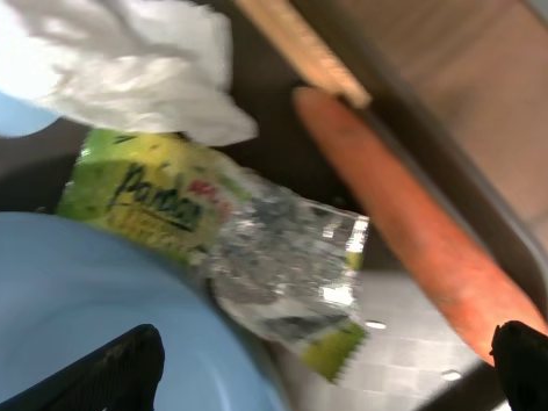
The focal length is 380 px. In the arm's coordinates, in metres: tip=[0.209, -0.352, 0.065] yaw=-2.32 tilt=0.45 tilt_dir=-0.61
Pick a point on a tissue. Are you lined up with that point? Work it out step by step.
Tissue: pixel (119, 63)
Going straight down, the gripper lands at: (330, 317)
Gap right in the image: about -0.078 m
Gap up in the image: about 0.086 m
Image right, in the arm's axes = (cos(yaw), sin(yaw)) = (cos(-2.32), sin(-2.32)) = (-0.681, -0.732)
Image up, in the arm's axes = (-sin(yaw), cos(yaw)) = (0.732, -0.681)
Move = gap right * image right + gap up * image up = -0.078 * (-0.681, -0.732) + 0.086 * (0.732, -0.681) = (0.116, -0.001) m
Goal = tip + move = (0.209, -0.352) + (0.116, -0.001) = (0.325, -0.353) m
Length of the move = sqrt(0.116^2 + (-0.001)^2) = 0.116 m
Lined up (within 0.02 m)? 0.116 >= 0.02, so no
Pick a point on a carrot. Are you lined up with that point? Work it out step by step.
Carrot: pixel (477, 296)
Going straight down, the gripper lands at: (330, 317)
Gap right in the image: about 0.050 m
Gap up in the image: about 0.003 m
Image right, in the arm's axes = (cos(yaw), sin(yaw)) = (cos(-2.32), sin(-2.32)) = (-0.681, -0.732)
Image up, in the arm's axes = (-sin(yaw), cos(yaw)) = (0.732, -0.681)
Move = gap right * image right + gap up * image up = 0.050 * (-0.681, -0.732) + 0.003 * (0.732, -0.681) = (-0.032, -0.039) m
Goal = tip + move = (0.209, -0.352) + (-0.032, -0.039) = (0.177, -0.391) m
Length of the move = sqrt((-0.032)^2 + (-0.039)^2) = 0.050 m
Lined up (within 0.02 m)? 0.050 >= 0.02, so no
